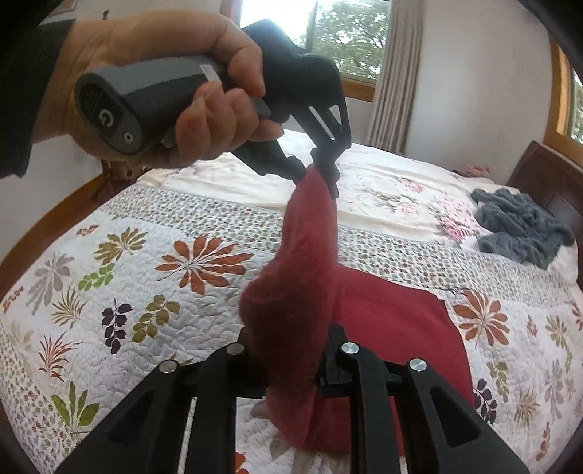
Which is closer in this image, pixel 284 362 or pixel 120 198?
pixel 284 362

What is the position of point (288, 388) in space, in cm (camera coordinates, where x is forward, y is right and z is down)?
(7.8, -0.1, 5.6)

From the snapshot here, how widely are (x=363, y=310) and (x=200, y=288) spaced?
0.265 meters

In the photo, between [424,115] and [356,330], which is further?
[424,115]

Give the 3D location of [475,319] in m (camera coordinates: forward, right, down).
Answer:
(0.315, 0.362, 0.142)

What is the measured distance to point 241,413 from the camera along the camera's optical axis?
20.0 centimetres

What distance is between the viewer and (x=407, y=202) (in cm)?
69.6

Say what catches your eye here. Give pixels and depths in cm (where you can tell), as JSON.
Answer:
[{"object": "curtain", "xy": [397, 73], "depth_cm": 107.8}, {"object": "dark red fleece cloth", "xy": [397, 321], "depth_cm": 32.2}, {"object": "crumpled grey-blue garment", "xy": [521, 226]}, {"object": "quilt", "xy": [128, 292], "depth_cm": 30.1}]

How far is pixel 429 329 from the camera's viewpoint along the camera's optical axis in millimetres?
308

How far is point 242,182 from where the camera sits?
69.2 centimetres

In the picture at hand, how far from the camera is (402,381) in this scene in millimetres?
63

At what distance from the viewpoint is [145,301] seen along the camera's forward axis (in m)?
0.297

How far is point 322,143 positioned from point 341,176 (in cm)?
68.3

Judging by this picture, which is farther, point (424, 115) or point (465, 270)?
point (424, 115)

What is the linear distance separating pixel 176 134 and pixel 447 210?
86.8cm

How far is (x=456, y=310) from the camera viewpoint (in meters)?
0.344

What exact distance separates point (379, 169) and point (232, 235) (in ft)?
2.450

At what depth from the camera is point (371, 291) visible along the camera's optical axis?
37.3 centimetres
